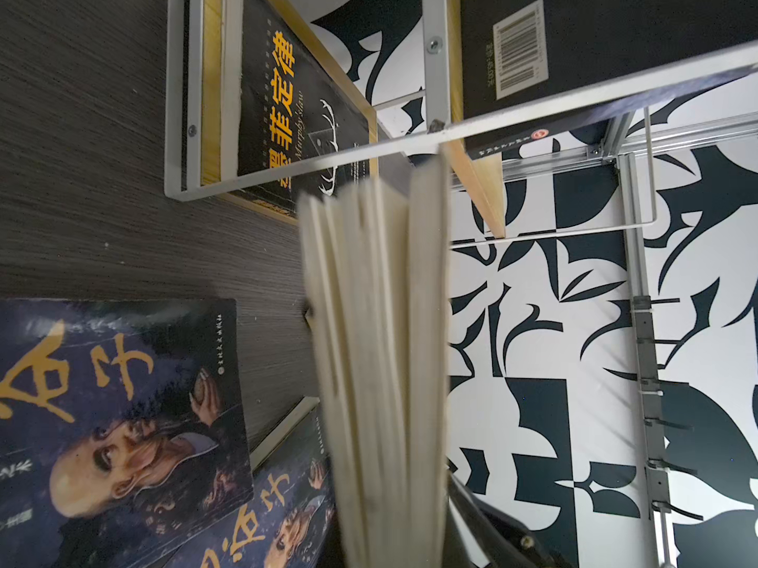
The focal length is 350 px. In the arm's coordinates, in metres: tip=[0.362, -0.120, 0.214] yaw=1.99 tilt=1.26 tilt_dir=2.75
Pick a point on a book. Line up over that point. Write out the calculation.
Book: at (59, 431)
Where the gripper would land: (25, 453)
Offset right in the image ~ 0.011 m
Offset up in the image ~ 0.008 m
Image right, in the arm's axes = (cos(yaw), sin(yaw)) = (cos(1.99), sin(1.99)) = (-0.407, 0.913)
Image up, in the arm's axes = (-sin(yaw), cos(yaw)) = (-0.913, -0.407)
Move = offset right * image right + offset up * image up = 0.011 * (-0.407, 0.913) + 0.008 * (-0.913, -0.407) = (-0.012, 0.007) m
New position = tip + move = (0.362, -0.120) + (-0.012, 0.007) = (0.350, -0.113) m
Distance to move = sqrt((-0.012)**2 + 0.007**2) = 0.014 m
Already lined up (within 0.02 m)? 0.014 < 0.02, so yes
